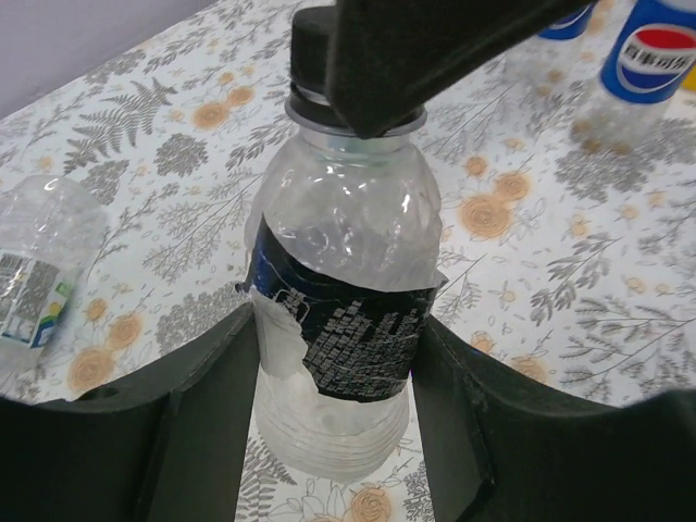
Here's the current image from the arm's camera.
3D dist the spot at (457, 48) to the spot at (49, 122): 58.5 cm
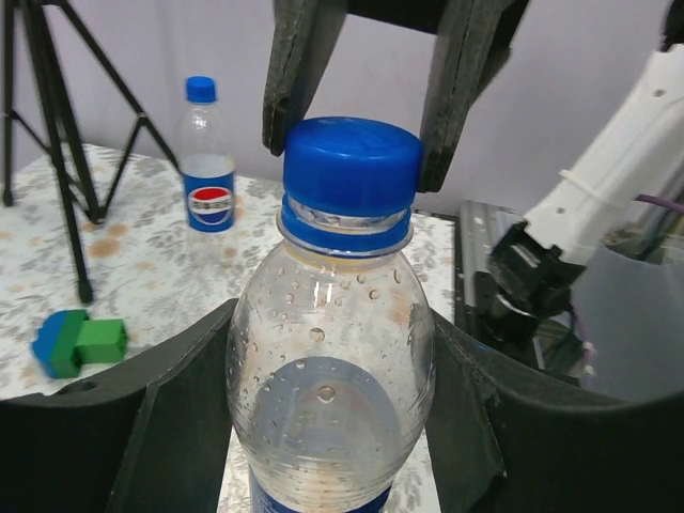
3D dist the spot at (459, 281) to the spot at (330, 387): 52.6 cm
